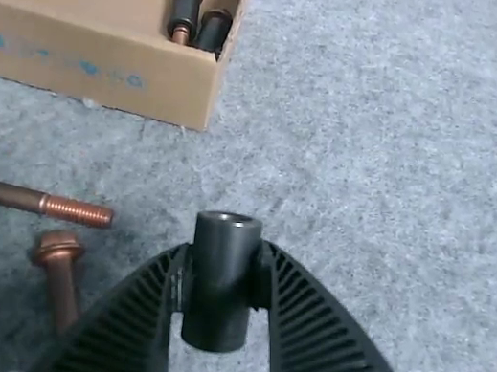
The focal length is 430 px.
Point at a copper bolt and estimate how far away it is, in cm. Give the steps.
Location: (58, 249)
Edge pixels: (53, 313), (58, 230)
Apparent size = √((58 − 53)² + (313 − 230)²) = 83 px
Physical size ≈ 3.2 cm
Depth = focal length × physical size / apparent size = 430 × 3.2 / 83 = 16.6 cm
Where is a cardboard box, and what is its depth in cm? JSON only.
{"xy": [58, 17], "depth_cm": 19.2}
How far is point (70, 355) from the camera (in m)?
0.082
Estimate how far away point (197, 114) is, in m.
0.223
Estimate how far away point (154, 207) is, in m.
0.204
